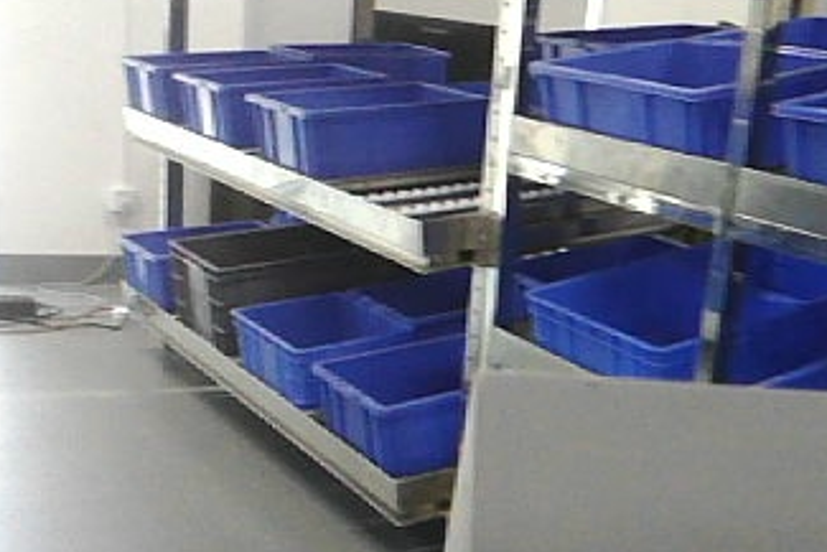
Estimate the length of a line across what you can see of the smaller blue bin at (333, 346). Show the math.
Actual size ≈ 43.9 cm
Edge pixels: (243, 363), (408, 333)
Apparent size = √((408 - 243)² + (363 - 333)²) = 168 px
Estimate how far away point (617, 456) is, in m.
0.126
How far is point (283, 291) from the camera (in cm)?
333.8
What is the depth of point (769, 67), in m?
1.819
